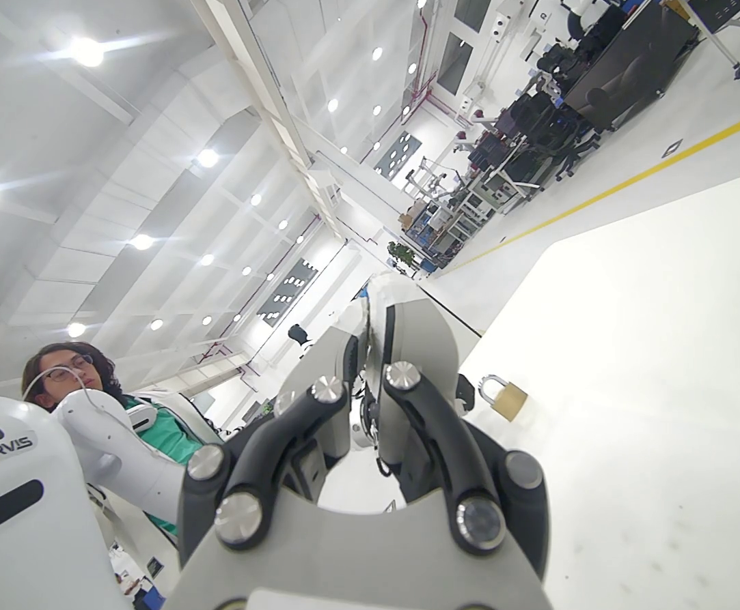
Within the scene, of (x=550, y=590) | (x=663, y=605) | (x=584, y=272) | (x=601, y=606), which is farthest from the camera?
(x=584, y=272)

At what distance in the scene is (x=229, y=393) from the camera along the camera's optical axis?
603.0 cm

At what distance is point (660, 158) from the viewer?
211.1 centimetres

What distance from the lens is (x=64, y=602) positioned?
283 mm

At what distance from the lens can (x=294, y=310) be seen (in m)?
6.281

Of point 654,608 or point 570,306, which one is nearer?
point 654,608

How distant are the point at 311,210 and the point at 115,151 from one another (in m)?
3.766

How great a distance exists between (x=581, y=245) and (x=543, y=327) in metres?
0.198

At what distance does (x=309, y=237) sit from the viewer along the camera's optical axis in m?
6.172

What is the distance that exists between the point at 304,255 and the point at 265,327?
1.589 meters

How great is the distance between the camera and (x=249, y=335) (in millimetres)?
6224

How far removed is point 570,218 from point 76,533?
3514 millimetres

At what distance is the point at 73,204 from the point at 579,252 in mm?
3750

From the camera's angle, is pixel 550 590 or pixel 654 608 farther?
pixel 550 590

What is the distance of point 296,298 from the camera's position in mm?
6177

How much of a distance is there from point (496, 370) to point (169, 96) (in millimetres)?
3491

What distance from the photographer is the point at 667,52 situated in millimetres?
2746

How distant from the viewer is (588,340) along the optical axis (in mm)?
418

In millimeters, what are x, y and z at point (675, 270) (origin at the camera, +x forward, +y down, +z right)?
(357, -38, 336)

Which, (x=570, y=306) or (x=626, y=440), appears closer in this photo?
(x=626, y=440)

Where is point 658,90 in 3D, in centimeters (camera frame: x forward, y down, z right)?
(286.6, -197.6, 267.4)

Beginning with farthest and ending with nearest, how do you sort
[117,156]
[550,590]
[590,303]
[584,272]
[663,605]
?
[117,156] > [584,272] > [590,303] > [550,590] > [663,605]

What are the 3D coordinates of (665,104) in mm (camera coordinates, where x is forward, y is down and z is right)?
(2623, -1682, 2501)
